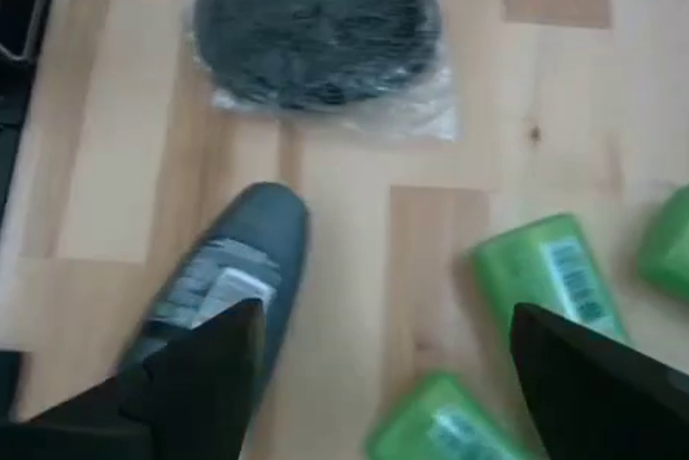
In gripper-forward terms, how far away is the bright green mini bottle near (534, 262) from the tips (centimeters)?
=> 5.1 cm
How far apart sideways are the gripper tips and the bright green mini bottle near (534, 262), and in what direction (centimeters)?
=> Right 5.1 cm
